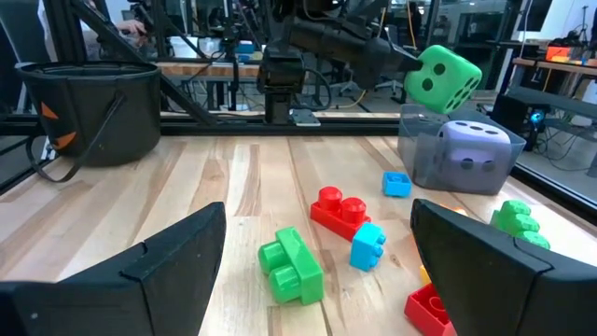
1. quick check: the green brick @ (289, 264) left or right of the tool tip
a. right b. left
b
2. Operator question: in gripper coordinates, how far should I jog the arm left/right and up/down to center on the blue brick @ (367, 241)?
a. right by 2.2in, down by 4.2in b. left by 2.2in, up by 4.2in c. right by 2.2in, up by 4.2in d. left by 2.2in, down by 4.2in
a
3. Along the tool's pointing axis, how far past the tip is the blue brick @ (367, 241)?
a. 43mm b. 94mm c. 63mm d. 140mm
d
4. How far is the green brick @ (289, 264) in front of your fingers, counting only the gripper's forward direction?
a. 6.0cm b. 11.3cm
b
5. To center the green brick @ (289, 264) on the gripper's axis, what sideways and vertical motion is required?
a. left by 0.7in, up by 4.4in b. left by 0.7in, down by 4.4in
b
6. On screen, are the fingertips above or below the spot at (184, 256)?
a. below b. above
b
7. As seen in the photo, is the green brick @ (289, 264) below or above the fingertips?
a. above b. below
b
